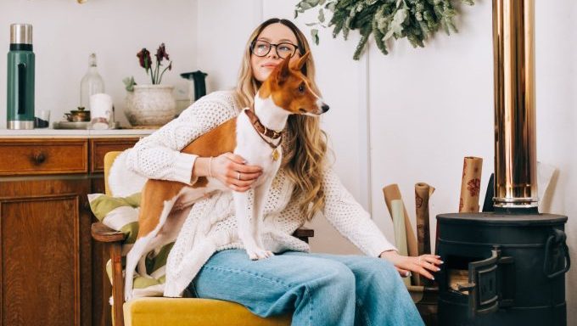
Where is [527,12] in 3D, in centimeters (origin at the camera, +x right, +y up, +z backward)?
(69, 44, -218)

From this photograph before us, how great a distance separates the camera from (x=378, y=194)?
122 inches

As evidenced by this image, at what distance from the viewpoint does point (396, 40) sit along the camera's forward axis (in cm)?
291

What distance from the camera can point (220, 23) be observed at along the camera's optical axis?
381 centimetres

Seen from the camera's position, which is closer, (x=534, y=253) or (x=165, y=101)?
(x=534, y=253)

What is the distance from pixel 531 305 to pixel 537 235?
19 centimetres

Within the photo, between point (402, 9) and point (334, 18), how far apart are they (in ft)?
1.26

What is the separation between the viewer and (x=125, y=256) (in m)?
2.41

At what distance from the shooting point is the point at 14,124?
3023 mm

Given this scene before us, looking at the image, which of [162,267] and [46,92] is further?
[46,92]

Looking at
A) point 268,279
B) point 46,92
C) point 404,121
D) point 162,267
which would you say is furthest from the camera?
point 46,92

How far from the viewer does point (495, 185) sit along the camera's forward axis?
2.24m

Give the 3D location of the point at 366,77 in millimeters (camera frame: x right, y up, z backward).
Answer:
(317, 348, -3070)

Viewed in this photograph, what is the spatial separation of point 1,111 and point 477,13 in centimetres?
207

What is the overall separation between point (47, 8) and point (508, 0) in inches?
85.3

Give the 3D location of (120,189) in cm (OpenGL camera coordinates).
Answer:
(-58, -9, -258)

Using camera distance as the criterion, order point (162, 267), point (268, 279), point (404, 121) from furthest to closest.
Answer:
point (404, 121) > point (162, 267) > point (268, 279)

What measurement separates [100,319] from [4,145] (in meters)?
0.83

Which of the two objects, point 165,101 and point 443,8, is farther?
point 165,101

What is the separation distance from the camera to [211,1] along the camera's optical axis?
12.8 ft

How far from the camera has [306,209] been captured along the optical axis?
2.26 metres

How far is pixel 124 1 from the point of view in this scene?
12.1ft

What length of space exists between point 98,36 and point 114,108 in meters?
0.35
